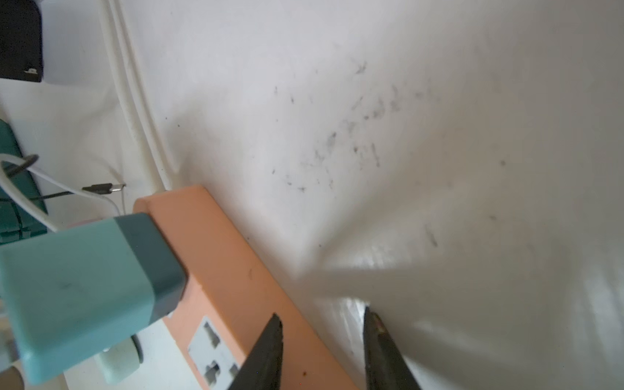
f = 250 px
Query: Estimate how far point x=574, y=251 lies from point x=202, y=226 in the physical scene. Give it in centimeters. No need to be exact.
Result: 13 cm.
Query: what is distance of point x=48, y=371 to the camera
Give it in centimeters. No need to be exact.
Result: 8 cm.
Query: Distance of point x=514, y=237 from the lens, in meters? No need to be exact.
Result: 0.07 m.
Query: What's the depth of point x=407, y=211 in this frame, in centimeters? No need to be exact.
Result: 8 cm.
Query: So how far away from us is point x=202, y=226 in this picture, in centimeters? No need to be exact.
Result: 12 cm.
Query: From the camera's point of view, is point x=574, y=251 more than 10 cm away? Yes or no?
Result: No.
